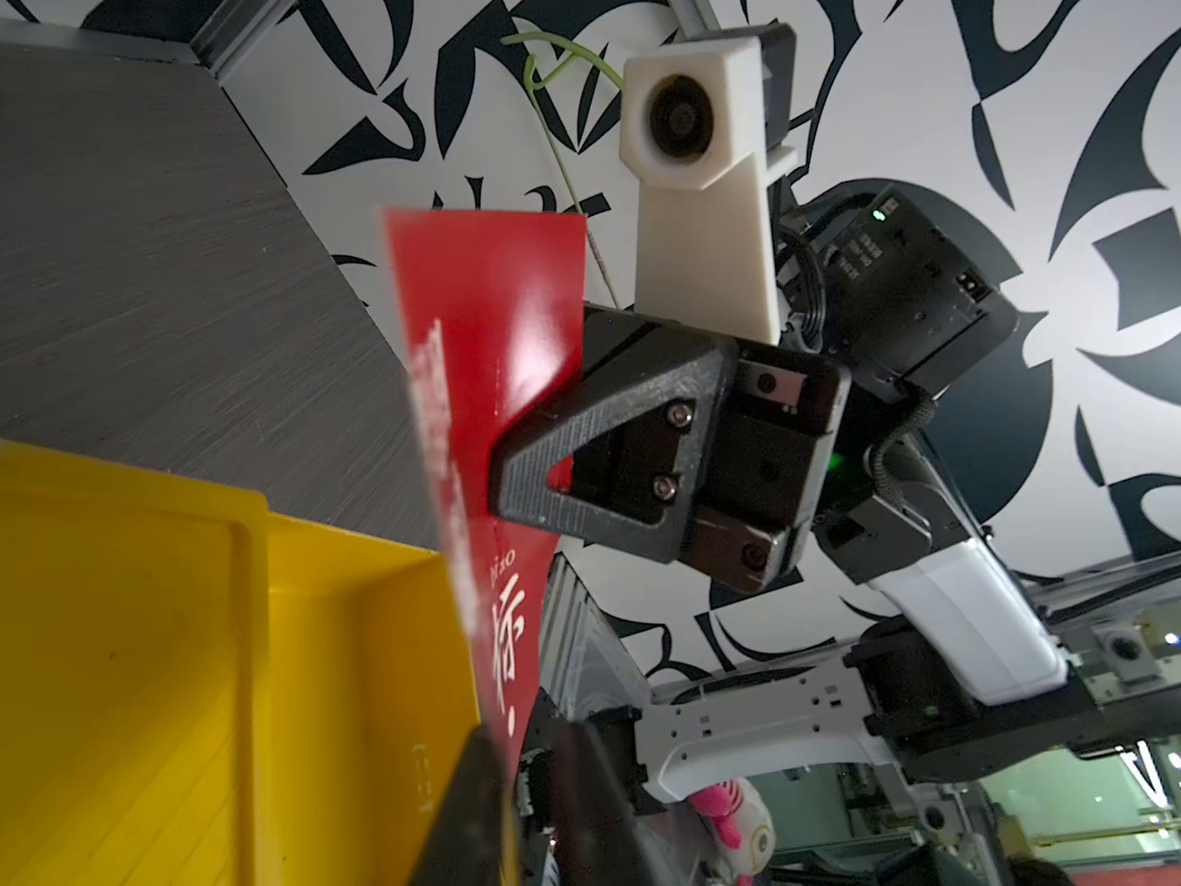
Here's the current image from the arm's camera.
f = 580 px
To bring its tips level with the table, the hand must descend 0.332 m.
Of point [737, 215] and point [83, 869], point [737, 215] is higher.
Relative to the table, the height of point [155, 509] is 0.220 m.
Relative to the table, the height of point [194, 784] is 0.219 m.
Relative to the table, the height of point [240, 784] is 0.218 m.
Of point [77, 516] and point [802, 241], point [802, 241] is higher.
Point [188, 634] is 0.219 m above the table.
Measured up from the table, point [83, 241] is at 0.000 m.
